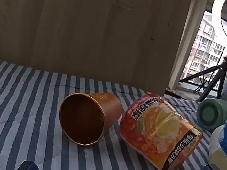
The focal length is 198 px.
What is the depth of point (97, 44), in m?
0.47
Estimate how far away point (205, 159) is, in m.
0.32
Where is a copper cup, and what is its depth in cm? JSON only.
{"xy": [87, 119], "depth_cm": 30.2}
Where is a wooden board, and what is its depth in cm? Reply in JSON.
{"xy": [87, 8], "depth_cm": 43.6}
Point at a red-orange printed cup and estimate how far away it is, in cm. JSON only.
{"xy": [160, 135], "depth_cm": 23.5}
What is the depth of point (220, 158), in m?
0.26
